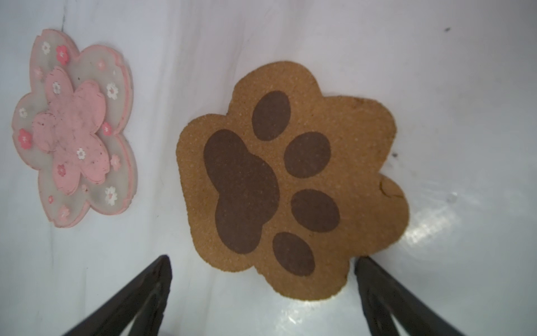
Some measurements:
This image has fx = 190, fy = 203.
Out of the paw coaster at pixel (293, 205) and the translucent pink flower-shaped coaster at pixel (71, 116), which one is the farther away? Use a full sentence.
=> Seen from the camera, of the paw coaster at pixel (293, 205) and the translucent pink flower-shaped coaster at pixel (71, 116) the further one is the translucent pink flower-shaped coaster.
How far should the jaws open to grab the paw coaster at pixel (293, 205)? Use a full sentence.
=> The width across the paw coaster at pixel (293, 205) works out to 113 millimeters.
